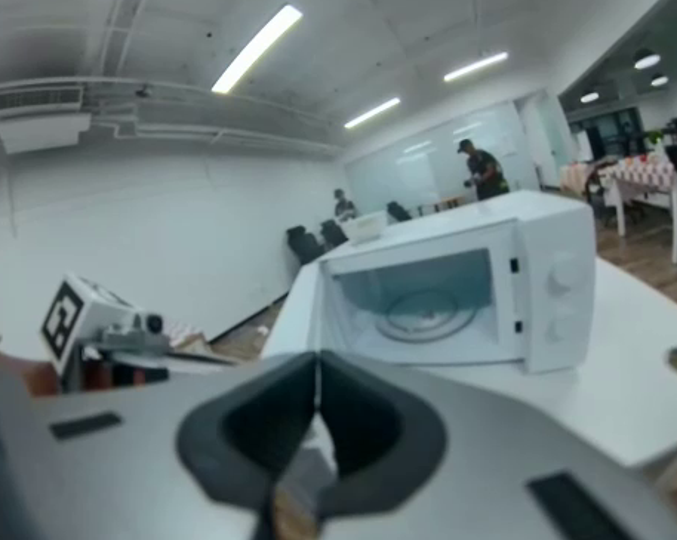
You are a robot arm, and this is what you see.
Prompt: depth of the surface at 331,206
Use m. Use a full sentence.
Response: The camera is separated from the surface at 331,206 by 5.31m.

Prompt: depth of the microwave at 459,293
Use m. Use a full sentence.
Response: The camera is separated from the microwave at 459,293 by 0.54m.

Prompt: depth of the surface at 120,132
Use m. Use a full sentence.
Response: The camera is separated from the surface at 120,132 by 1.58m.

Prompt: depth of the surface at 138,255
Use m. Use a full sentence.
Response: The camera is separated from the surface at 138,255 by 2.11m.

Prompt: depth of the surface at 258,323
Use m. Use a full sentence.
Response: The camera is separated from the surface at 258,323 by 3.07m.

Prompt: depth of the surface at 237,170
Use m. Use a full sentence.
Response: The camera is separated from the surface at 237,170 by 3.37m.

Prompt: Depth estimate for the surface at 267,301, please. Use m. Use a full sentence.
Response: The camera sees the surface at 267,301 at a depth of 3.57m.

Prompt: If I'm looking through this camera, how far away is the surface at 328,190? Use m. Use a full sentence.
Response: From the look of it, the surface at 328,190 is 5.32m from the camera.

